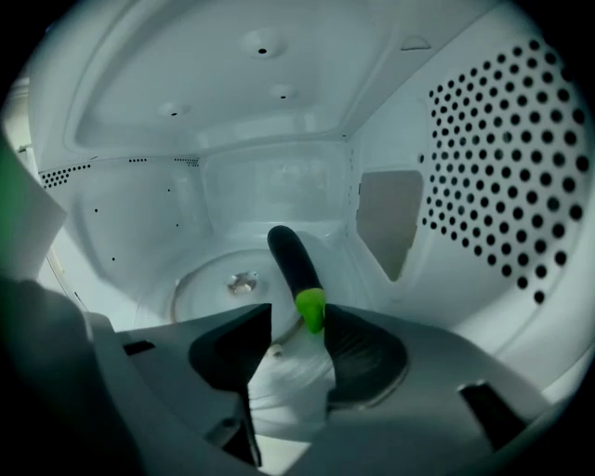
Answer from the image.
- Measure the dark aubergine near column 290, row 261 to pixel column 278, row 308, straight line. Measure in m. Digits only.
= 0.05
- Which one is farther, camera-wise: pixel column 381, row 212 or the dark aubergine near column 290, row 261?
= dark aubergine near column 290, row 261
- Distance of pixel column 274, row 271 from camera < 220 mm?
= Yes.
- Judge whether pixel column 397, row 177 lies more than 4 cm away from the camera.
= Yes.
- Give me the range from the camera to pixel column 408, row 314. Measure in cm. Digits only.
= 6
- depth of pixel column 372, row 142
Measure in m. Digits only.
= 0.11
